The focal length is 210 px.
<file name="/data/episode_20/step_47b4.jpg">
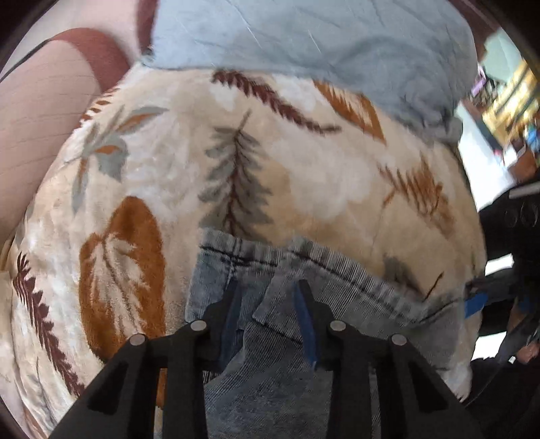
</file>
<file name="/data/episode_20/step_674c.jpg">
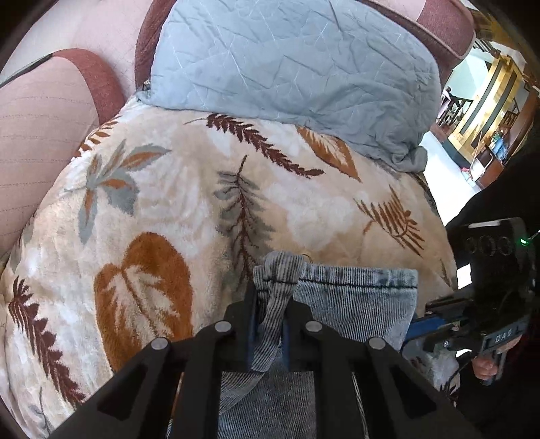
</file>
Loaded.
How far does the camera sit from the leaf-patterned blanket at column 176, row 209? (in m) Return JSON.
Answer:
{"value_m": 0.193}
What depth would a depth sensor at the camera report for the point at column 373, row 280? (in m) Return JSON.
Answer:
{"value_m": 0.117}
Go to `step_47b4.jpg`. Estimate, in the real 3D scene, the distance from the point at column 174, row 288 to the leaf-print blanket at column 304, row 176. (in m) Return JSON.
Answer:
{"value_m": 0.134}
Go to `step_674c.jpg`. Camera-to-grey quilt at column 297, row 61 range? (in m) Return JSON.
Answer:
{"value_m": 0.269}
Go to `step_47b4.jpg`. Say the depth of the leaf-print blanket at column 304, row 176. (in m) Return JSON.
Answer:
{"value_m": 0.167}
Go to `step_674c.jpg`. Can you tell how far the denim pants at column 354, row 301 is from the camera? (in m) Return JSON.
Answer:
{"value_m": 0.116}
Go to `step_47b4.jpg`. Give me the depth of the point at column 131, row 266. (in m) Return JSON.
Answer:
{"value_m": 0.133}
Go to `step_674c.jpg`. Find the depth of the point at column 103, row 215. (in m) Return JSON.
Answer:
{"value_m": 0.173}
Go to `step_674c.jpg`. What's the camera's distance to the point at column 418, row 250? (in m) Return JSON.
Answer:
{"value_m": 0.238}
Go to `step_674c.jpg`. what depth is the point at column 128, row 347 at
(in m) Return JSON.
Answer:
{"value_m": 0.117}
